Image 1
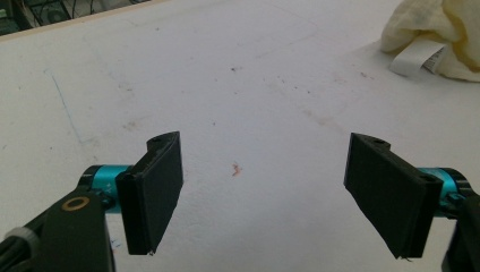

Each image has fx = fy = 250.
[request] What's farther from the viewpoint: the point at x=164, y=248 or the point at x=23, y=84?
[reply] point at x=23, y=84
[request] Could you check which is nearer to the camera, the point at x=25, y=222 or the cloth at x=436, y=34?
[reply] point at x=25, y=222
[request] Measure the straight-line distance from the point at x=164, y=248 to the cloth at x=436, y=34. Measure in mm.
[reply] 347
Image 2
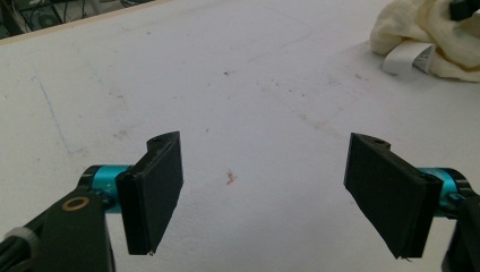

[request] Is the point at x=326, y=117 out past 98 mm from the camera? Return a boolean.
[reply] true
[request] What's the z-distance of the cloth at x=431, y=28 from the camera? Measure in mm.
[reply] 265
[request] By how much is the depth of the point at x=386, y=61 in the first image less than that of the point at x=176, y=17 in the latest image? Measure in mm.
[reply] 92
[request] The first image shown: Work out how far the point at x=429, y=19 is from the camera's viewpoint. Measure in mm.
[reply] 265
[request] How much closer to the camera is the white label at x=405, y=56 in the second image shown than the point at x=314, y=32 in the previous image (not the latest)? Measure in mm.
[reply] 90
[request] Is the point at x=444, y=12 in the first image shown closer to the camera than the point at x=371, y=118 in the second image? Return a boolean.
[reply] false
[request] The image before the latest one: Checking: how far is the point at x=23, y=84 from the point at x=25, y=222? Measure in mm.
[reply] 181
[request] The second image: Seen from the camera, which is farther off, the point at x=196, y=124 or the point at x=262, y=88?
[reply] point at x=262, y=88
